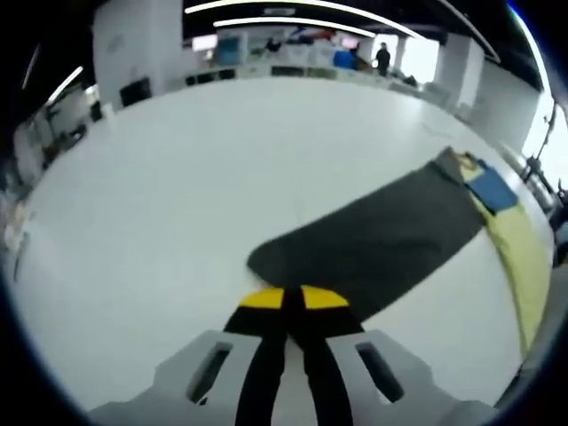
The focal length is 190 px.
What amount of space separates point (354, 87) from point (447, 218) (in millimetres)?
772

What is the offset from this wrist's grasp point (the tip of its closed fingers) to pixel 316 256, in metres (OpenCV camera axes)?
(0.022, -0.014, 0.013)

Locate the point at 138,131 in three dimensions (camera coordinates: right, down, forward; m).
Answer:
(-0.373, -0.186, 0.323)

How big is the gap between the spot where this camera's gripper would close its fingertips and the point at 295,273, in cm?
0.7

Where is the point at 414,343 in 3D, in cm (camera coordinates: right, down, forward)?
(8.9, 9.9, 8.7)

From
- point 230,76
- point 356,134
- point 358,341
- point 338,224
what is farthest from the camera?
point 230,76

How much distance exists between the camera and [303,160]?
0.752 feet

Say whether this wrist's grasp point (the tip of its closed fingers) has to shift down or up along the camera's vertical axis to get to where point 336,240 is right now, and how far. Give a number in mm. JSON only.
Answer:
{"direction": "up", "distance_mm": 23}

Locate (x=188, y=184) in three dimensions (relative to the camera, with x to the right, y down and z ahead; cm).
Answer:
(-11.6, -2.6, 19.2)

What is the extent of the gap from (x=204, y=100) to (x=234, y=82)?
0.934 ft

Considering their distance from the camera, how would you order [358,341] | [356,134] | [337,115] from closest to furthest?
[358,341]
[356,134]
[337,115]

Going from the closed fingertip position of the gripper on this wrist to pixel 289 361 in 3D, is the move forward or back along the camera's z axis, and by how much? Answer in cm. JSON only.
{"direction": "back", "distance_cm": 3.8}

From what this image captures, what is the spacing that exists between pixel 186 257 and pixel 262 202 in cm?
8.5

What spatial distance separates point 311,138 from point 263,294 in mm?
237

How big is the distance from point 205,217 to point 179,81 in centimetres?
277.3

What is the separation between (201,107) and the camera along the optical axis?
397 millimetres

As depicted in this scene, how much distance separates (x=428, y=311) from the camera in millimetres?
103

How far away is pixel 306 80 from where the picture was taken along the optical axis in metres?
0.696

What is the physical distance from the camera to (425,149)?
11.92 inches

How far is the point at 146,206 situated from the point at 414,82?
3.561 meters

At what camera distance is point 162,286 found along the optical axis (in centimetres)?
11.2

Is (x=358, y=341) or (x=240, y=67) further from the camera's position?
(x=240, y=67)

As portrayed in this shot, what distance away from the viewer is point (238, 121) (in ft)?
1.048

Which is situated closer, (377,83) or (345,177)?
(345,177)

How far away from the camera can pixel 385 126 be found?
0.357m

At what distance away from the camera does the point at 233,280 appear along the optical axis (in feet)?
0.404

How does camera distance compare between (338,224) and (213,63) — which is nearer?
(338,224)
